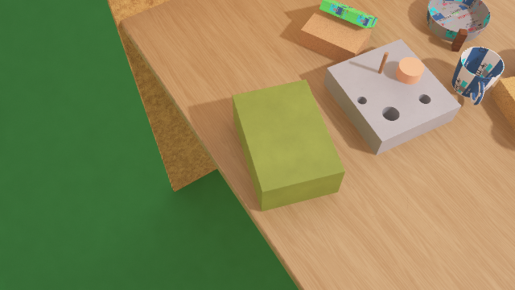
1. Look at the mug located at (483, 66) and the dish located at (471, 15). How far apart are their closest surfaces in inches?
3.1
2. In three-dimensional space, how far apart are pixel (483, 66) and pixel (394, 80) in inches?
8.3
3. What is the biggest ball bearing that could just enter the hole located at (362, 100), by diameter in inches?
0.8
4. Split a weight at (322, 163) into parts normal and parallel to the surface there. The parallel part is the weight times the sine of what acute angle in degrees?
0
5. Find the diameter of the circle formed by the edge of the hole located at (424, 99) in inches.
0.9
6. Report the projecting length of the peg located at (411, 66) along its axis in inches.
1.0
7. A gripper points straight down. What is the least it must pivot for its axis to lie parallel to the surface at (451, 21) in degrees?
90
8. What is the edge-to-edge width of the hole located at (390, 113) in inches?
1.3
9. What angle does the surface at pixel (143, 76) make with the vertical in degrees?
0
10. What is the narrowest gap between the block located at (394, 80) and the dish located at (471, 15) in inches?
4.5
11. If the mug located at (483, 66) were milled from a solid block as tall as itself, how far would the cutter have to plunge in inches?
2.7
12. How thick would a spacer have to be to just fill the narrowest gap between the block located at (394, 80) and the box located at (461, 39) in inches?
4.8
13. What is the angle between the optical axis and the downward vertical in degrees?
32
